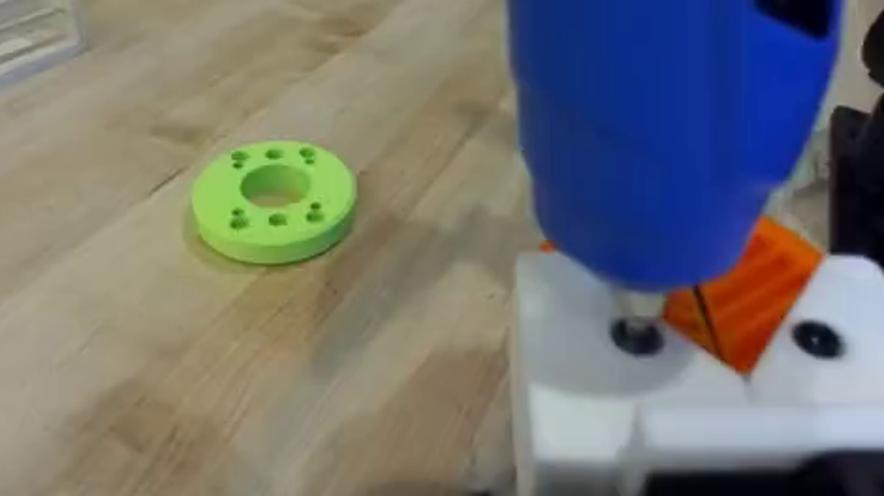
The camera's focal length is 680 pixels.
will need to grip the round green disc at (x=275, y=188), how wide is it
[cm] 8.4
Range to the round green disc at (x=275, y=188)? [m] 0.399
